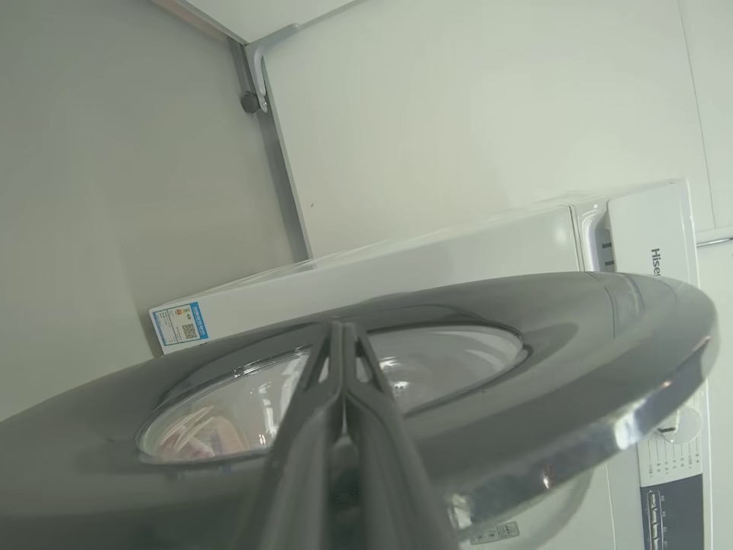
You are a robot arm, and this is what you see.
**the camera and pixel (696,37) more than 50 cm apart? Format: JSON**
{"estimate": true}

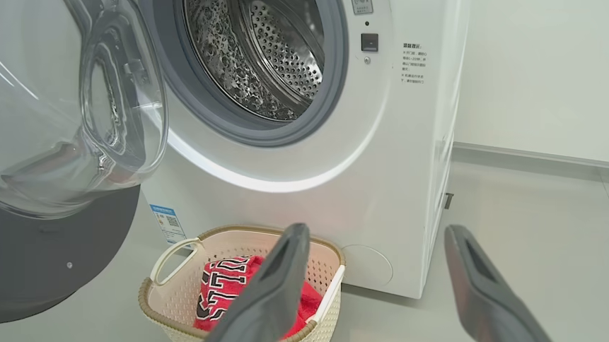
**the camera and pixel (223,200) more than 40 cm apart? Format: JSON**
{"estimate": true}

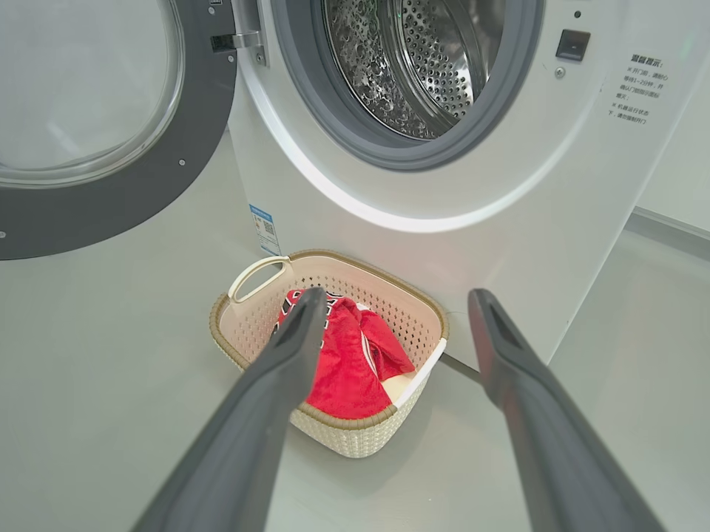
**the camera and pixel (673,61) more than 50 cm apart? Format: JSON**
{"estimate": false}

